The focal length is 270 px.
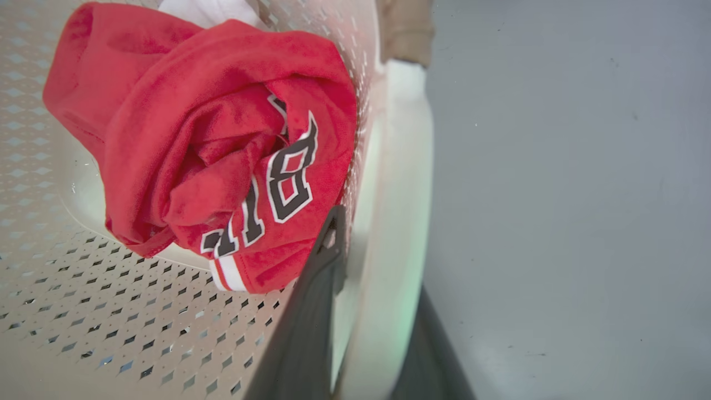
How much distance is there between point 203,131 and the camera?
0.470ft

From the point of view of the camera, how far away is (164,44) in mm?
150

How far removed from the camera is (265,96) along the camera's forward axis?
0.15 meters

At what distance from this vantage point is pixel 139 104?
5.29 inches

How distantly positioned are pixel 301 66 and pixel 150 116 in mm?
81

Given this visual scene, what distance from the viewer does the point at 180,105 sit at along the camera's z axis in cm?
13.3

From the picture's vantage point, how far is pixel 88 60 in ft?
0.48

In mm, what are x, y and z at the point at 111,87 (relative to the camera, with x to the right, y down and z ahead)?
(-131, -60, 144)

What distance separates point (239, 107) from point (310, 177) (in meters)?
0.05

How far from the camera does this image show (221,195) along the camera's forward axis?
138 mm

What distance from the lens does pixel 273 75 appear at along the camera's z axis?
0.470 ft

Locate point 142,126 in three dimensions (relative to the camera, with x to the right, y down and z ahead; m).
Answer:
(-0.107, -0.036, 0.137)

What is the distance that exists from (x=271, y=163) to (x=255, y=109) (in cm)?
3.0

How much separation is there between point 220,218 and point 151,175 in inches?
1.59

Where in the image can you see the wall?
(84, 310)
